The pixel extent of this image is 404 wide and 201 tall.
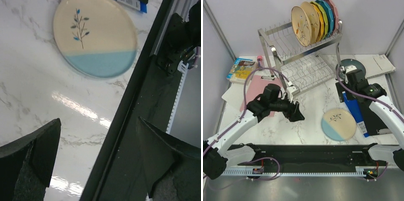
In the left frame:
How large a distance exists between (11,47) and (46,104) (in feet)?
0.402

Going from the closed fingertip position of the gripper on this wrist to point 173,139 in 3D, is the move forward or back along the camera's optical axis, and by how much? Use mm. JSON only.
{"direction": "back", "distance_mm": 54}

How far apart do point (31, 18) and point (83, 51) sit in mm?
119

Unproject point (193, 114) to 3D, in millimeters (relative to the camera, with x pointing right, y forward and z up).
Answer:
(274, 481, -42)

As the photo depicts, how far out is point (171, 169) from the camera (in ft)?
0.248

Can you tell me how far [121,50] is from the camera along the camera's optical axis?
39.6cm

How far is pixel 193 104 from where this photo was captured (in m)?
0.487

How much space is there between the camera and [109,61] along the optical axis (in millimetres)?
378

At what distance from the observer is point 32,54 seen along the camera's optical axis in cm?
31.5

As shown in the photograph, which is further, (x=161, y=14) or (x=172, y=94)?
(x=161, y=14)

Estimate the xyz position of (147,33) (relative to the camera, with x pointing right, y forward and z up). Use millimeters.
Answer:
(129, 451, 185)

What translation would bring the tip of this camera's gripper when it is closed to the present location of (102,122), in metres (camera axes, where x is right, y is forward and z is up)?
(0.008, 0.210, -0.029)

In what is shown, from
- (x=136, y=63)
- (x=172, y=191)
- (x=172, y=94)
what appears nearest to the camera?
(x=172, y=191)

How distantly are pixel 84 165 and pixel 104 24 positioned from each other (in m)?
0.317

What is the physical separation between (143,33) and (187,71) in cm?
18.1

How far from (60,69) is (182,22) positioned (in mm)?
422

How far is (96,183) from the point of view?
1.102 feet

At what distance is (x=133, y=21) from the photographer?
43.6 centimetres

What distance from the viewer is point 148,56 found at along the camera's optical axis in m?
0.447

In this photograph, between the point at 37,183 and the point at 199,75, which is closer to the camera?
the point at 37,183

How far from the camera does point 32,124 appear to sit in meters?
0.300

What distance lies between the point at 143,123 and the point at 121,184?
0.285m

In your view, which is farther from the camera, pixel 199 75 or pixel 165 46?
pixel 199 75

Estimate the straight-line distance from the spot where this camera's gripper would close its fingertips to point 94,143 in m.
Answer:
0.208

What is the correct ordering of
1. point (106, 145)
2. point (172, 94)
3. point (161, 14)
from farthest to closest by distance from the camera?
point (161, 14), point (172, 94), point (106, 145)

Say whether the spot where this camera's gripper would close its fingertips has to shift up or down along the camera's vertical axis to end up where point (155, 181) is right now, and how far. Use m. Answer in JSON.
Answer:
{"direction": "down", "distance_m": 0.029}

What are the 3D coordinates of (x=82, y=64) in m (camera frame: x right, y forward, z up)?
(-0.038, 0.348, 0.077)
